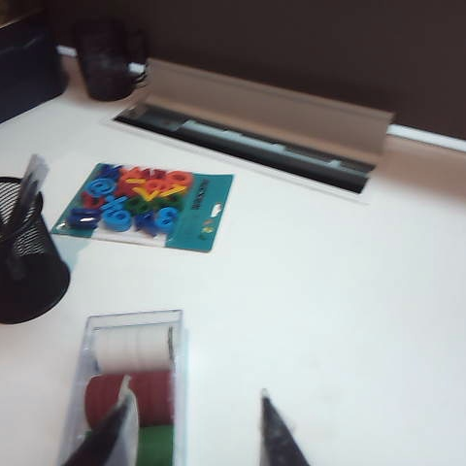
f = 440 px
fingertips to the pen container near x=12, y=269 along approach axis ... 22.4 cm
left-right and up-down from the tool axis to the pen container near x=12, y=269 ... left by 17.7 cm, down by 13.1 cm
